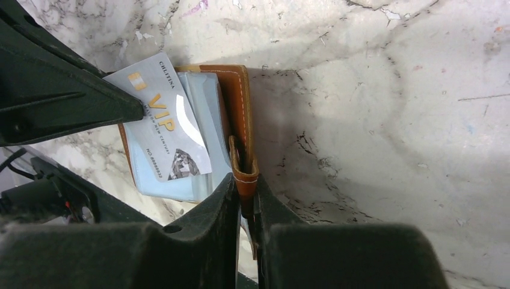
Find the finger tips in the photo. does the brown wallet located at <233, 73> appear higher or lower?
higher
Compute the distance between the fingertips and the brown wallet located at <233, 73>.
about 0.058 metres
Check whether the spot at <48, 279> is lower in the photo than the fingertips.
yes
